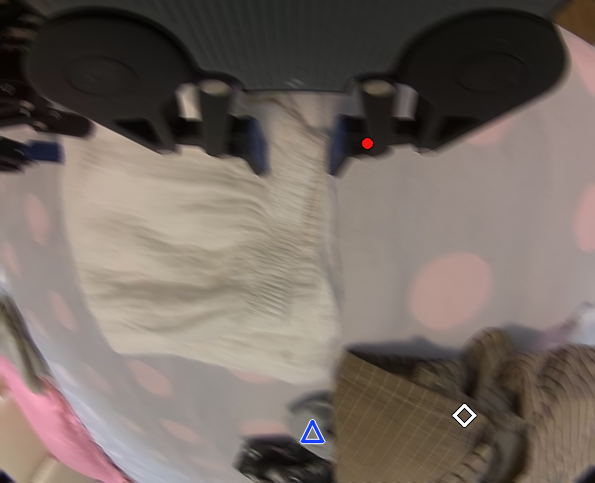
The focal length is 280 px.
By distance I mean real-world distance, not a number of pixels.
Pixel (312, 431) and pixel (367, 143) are 27.1 cm apart.
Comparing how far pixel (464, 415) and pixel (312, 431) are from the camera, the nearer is pixel (464, 415).
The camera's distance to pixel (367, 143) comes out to 9.2 cm.
